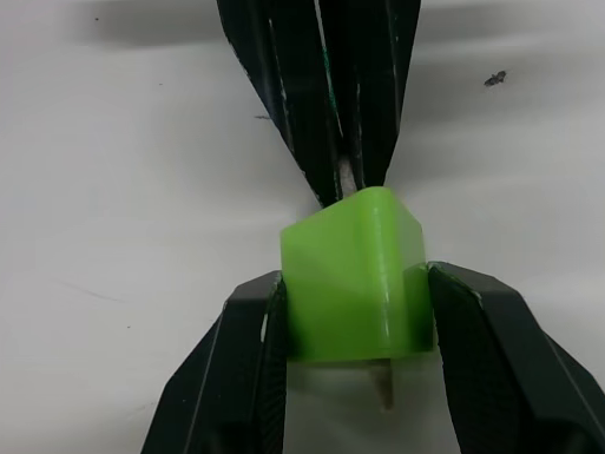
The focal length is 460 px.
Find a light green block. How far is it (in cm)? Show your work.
Location: (353, 258)
Edge pixels: (347, 198), (363, 359)
Span in pixels = sqrt((363 - 347)**2 + (359 - 198)**2) = 162 px
True span ~ 2.9 cm
Depth = focal length * true span / span in pixels = 460 * 2.9 / 162 = 8.2 cm
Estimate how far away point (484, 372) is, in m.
0.068
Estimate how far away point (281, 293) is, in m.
0.086
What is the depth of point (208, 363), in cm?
6.6
